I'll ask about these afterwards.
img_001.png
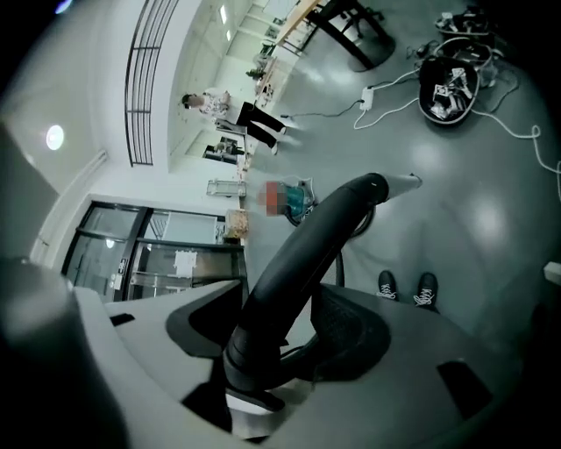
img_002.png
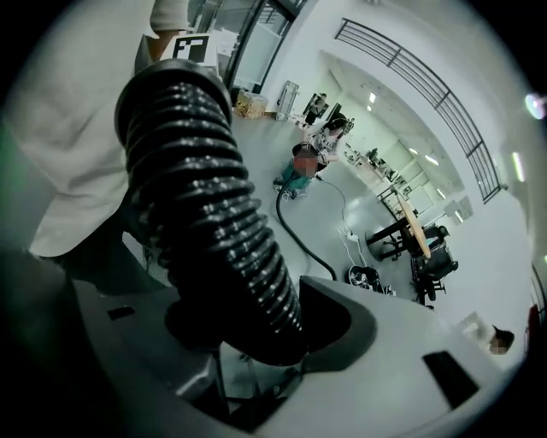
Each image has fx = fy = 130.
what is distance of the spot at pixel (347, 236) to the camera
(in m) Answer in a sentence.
I'd estimate 1.62 m.
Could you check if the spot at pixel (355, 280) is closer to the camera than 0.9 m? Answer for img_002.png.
nope
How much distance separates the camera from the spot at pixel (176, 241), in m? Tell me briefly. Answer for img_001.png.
Around 2.61 m.
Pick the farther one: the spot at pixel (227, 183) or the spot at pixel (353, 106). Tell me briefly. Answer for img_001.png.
the spot at pixel (227, 183)
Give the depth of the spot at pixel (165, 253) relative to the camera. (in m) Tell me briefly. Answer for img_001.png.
2.34 m.
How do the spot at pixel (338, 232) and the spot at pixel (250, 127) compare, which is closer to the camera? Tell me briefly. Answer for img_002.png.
Should be the spot at pixel (338, 232).
